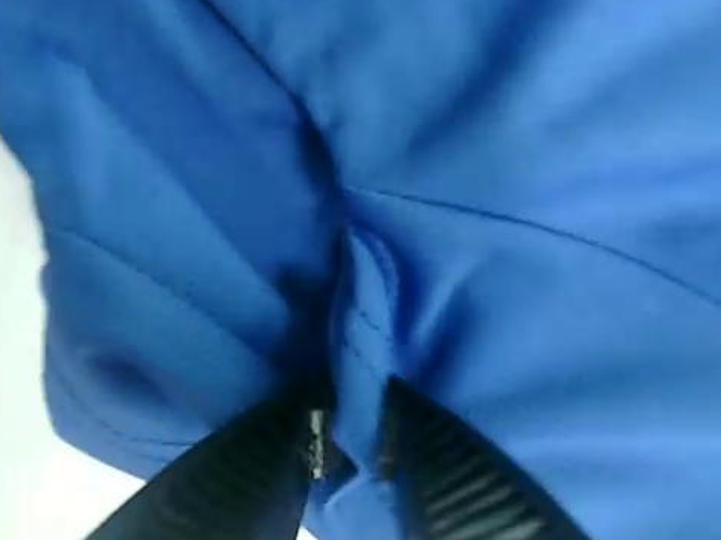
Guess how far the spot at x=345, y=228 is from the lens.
0.117 meters from the camera.
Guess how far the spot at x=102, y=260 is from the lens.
0.117 meters from the camera.
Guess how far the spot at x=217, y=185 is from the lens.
0.115 meters from the camera.
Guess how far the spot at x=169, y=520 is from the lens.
0.091 meters from the camera.
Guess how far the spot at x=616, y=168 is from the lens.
0.113 meters from the camera.
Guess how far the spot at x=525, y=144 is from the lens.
0.111 meters from the camera.
